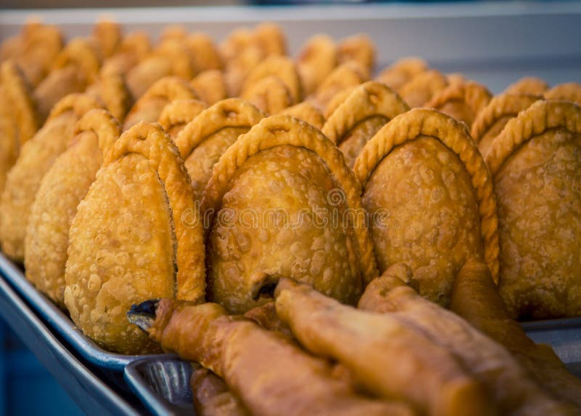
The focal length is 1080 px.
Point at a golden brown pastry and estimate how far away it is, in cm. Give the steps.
Location: (132, 241)
Edges: (108, 350), (158, 127)
Size in pixels = √((158 - 108)² + (350 - 127)²) = 229 px
True size ≈ 12.5 cm
Depth = focal length · true size / size in pixels = 1080 · 12.5 / 229 = 59.0 cm
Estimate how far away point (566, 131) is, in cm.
64.9
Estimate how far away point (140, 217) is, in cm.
58.8
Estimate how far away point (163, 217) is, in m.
0.59
